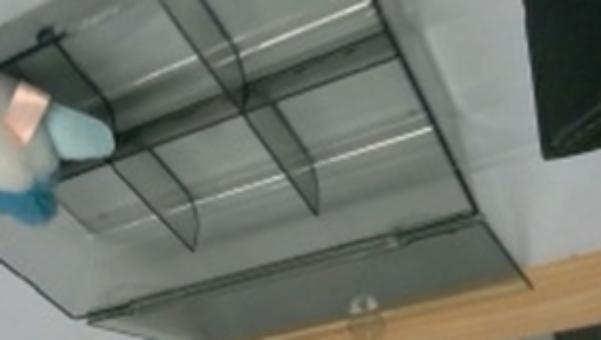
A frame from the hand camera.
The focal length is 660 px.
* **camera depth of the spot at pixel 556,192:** 289 mm
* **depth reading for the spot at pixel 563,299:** 377 mm
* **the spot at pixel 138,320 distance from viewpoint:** 333 mm
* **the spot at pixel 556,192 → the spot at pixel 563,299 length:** 114 mm
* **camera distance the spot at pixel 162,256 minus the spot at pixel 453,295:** -55 mm
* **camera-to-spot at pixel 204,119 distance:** 236 mm
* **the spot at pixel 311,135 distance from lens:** 267 mm
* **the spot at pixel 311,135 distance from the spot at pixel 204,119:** 49 mm
